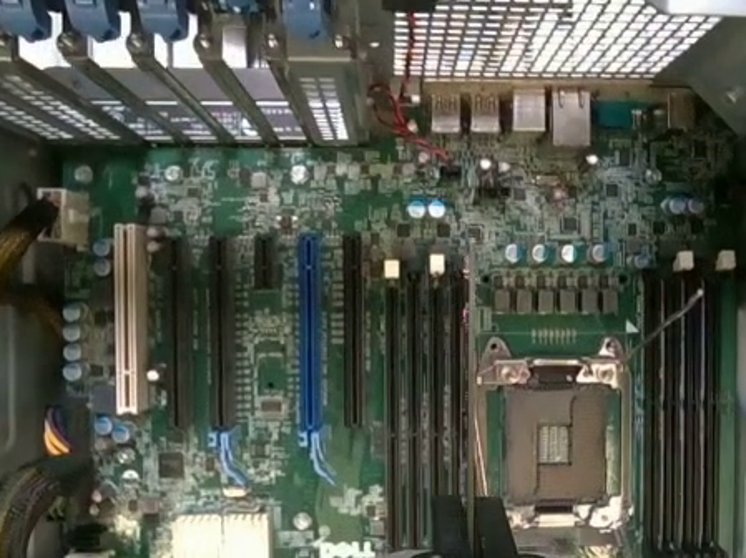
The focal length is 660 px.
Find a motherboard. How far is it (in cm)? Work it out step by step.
Position in the image: (321, 341)
Endpoints: (72, 400), (733, 345)
Size in the image = √((733 - 72)² + (400 - 345)²) = 663 px
Physical size ≈ 31.6 cm
Distance from the camera = focal length × physical size / size in the image = 660 × 31.6 / 663 = 31.5 cm
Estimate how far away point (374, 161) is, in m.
0.309
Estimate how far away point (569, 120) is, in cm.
28.3
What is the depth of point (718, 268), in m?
0.302
